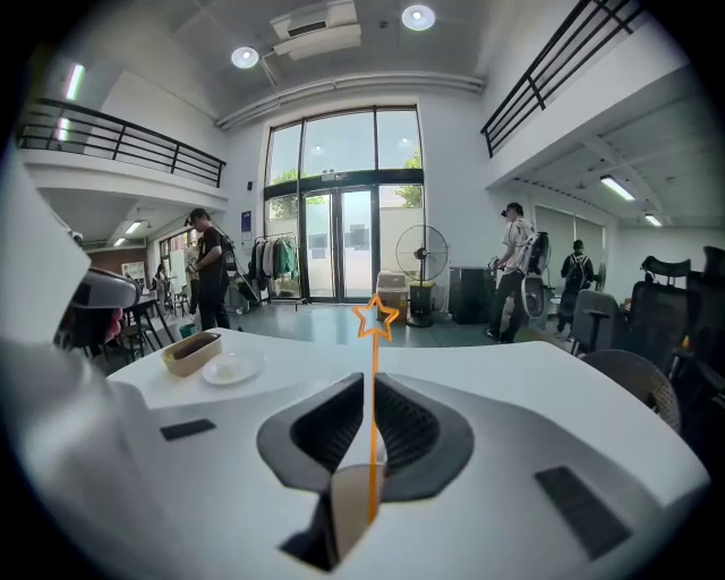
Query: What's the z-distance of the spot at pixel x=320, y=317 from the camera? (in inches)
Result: 118.7 inches
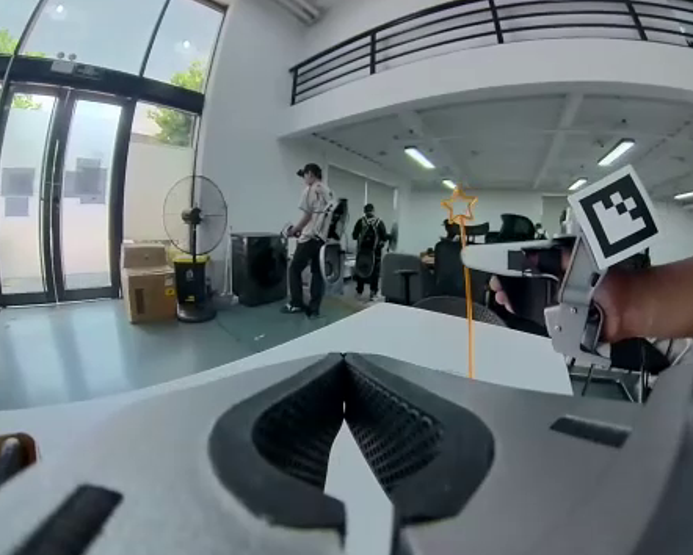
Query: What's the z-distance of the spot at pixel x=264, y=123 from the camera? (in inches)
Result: 123.4 inches
